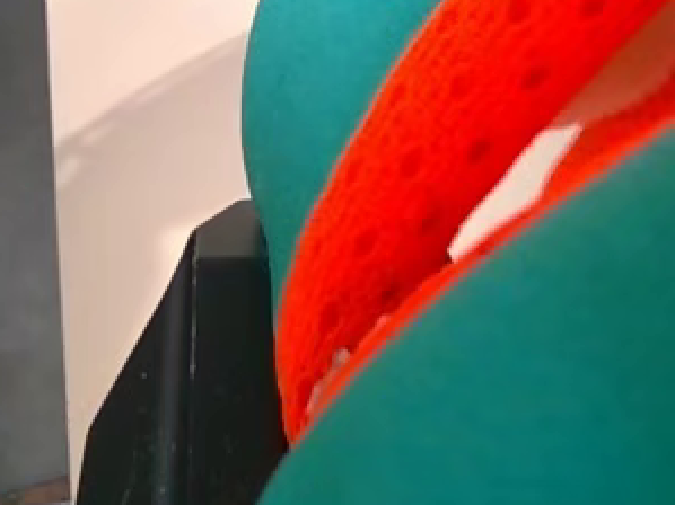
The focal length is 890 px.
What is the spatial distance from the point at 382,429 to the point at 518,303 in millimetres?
11

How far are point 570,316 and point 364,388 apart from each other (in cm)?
1.3

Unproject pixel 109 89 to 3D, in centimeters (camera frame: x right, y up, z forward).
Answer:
(-11.5, 8.3, 43.6)

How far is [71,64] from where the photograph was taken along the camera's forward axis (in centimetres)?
45.4

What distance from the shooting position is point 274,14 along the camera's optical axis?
2.67 inches

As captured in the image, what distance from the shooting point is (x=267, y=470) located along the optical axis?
0.064 metres

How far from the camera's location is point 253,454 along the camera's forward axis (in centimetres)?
6.4

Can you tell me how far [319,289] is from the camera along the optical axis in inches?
2.44

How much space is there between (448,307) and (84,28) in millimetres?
462

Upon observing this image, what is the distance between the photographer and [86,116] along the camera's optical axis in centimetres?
42.5

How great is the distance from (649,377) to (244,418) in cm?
2.7

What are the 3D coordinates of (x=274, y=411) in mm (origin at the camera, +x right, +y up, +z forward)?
(-5, -11, 65)

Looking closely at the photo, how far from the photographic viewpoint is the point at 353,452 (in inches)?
2.22

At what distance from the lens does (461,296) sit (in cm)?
5.4

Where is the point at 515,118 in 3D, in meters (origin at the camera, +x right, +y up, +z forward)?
(0.012, 0.009, 0.061)

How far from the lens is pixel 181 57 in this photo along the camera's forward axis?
1.457 feet

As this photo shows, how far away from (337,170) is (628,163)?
0.019 metres
